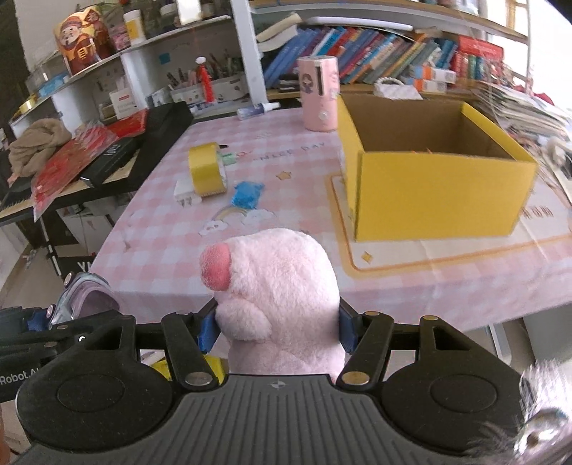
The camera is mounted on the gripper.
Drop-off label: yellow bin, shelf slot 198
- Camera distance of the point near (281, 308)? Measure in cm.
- 10.5 cm
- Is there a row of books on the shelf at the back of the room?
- Yes, a row of books stands on the shelf at the back.
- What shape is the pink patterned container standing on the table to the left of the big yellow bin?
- Roughly cylindrical, like an upright canister.
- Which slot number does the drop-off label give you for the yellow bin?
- The label gives shelf slot 198.
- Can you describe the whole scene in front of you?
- I see a cluttered room with a table covered by a checked cloth, holding a large open yellow bin and a few smaller items. Shelves with books and assorted supplies line the back, and a pale pink, lumpy plush-looking object is held up close between my black gripper parts.
